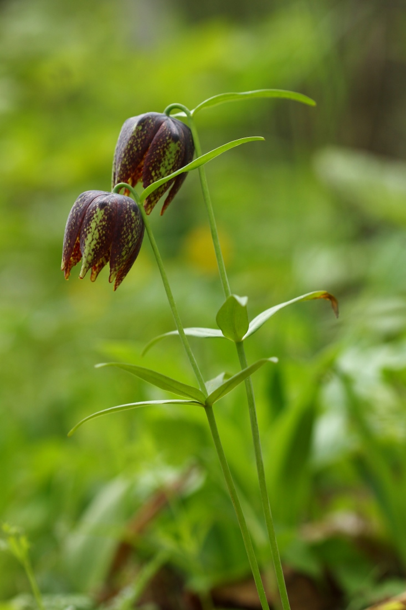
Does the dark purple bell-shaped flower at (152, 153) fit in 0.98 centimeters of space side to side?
No
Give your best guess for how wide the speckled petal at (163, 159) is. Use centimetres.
1.1 centimeters
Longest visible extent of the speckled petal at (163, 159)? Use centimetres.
2.8 centimeters
